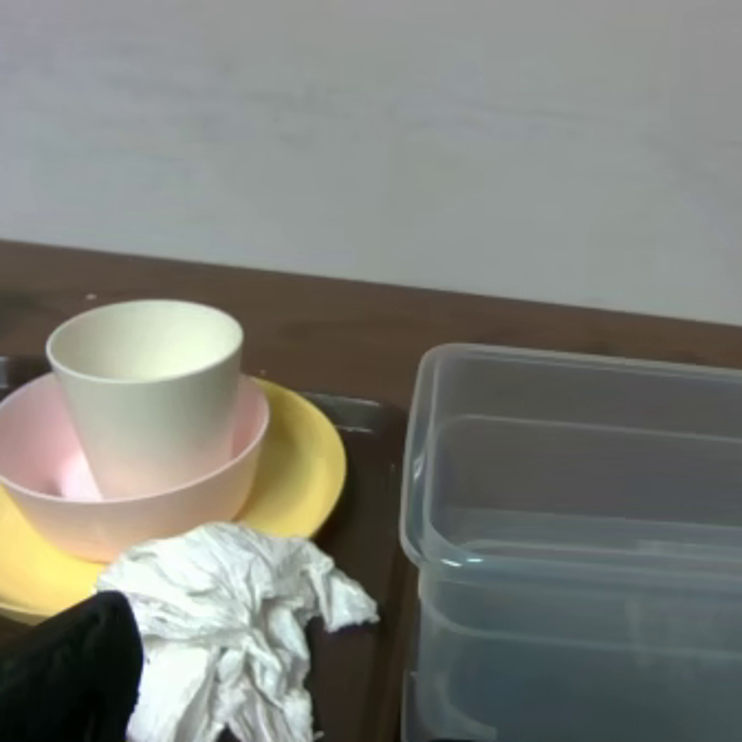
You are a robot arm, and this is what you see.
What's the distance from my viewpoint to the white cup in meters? 0.316 m
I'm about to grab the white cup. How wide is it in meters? 0.070 m
